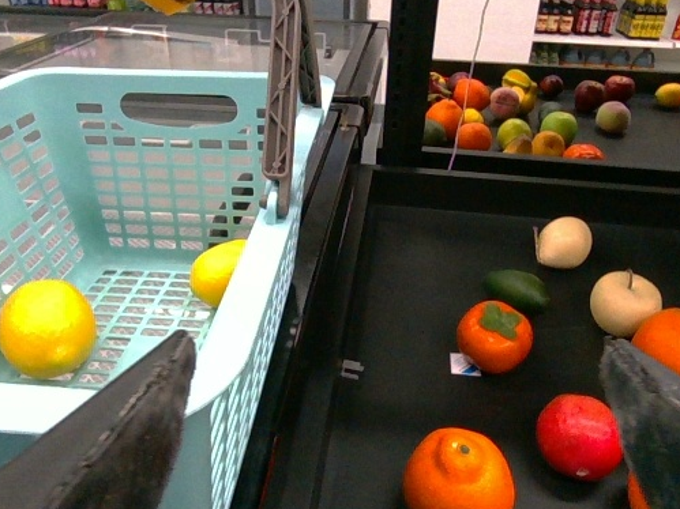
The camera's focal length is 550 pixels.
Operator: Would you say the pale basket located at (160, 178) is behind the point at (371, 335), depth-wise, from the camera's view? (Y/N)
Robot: N
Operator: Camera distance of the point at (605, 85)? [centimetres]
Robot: roughly 149.1 centimetres
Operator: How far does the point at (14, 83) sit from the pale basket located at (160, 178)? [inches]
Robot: roughly 5.5 inches
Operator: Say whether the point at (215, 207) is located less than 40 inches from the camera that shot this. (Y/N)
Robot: Y
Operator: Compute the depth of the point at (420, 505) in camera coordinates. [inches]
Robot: roughly 17.8 inches
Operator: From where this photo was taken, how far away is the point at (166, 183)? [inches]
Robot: roughly 20.2 inches
